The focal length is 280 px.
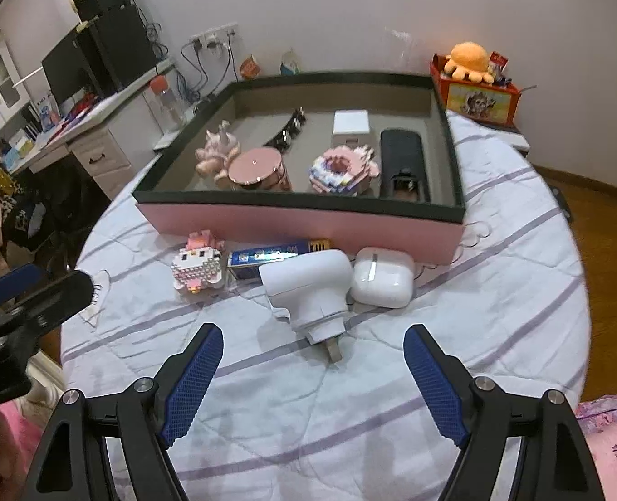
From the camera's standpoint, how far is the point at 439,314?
0.172 metres

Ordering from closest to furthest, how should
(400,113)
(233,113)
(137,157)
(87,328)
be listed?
1. (87,328)
2. (400,113)
3. (233,113)
4. (137,157)

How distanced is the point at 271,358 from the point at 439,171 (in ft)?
0.698

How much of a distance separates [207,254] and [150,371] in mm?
106

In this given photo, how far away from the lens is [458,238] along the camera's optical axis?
0.169 meters

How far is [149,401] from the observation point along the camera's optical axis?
0.064m

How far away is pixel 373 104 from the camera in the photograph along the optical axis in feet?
1.061

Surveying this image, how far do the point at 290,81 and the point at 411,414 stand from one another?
1.269 feet

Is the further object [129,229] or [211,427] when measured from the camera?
[129,229]

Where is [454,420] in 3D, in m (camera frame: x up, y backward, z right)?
(-0.050, -0.063, 0.043)

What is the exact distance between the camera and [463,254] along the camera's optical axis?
7.66 inches

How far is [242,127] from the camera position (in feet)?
1.170

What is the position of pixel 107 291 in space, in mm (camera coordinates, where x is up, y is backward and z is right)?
(-41, -232, -207)

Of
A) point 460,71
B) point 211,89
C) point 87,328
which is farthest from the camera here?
point 211,89

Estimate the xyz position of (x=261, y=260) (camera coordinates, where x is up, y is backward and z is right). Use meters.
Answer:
(-0.007, -0.205, -0.035)

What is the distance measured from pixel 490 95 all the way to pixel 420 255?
0.948 metres

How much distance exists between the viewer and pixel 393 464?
0.399 feet

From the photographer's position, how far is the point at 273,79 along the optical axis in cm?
33.1

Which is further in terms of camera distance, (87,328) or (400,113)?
(400,113)

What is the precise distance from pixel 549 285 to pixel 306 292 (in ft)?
0.633

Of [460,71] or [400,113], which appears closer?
[400,113]

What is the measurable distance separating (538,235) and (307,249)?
20.7 cm

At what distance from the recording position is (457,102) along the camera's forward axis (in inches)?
31.21
